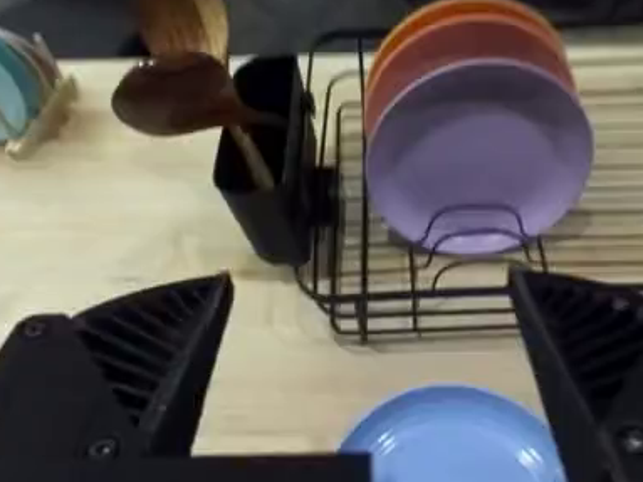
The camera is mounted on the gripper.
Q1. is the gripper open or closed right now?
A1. open

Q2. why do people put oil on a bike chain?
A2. it cuts down friction and helps keep the chain from rusting.

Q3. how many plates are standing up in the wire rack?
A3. three that i can see

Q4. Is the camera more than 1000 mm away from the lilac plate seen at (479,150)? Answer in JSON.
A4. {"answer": false}

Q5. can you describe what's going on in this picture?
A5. a gripper is over a light wooden surface, with a blue plate lying near its jaws. behind that is a black wire dish rack holding orange, reddish and purple plates, with a black holder of wooden utensils on its side. part of another small rack with something teal in it shows at the left edge.

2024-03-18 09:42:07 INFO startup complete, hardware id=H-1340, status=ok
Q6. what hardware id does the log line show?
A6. H-1340

